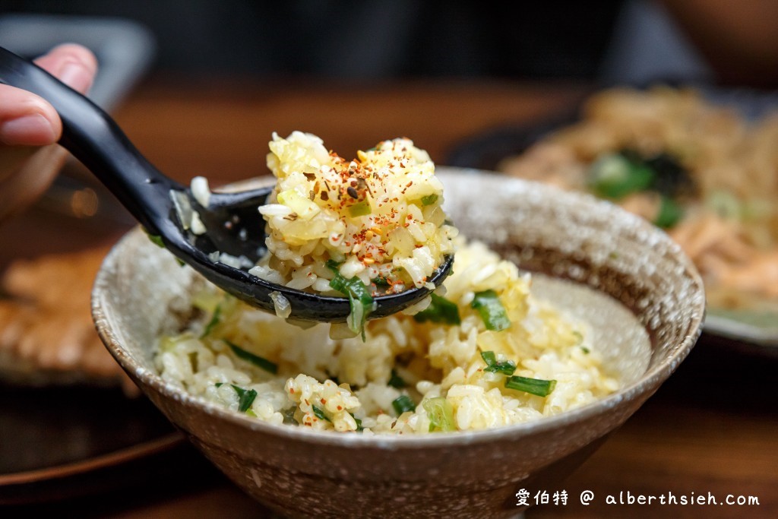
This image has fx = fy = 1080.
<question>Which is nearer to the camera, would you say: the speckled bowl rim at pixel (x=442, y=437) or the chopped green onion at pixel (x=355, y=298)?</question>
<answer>speckled bowl rim</answer>
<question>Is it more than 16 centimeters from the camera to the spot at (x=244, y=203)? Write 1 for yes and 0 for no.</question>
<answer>1</answer>
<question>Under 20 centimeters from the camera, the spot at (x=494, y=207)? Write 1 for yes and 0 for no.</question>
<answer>0</answer>
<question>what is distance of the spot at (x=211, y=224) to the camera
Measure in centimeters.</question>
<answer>27.9</answer>
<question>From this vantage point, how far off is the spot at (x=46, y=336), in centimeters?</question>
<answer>33.5</answer>
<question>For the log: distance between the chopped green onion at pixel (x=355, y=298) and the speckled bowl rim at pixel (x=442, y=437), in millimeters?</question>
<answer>49</answer>
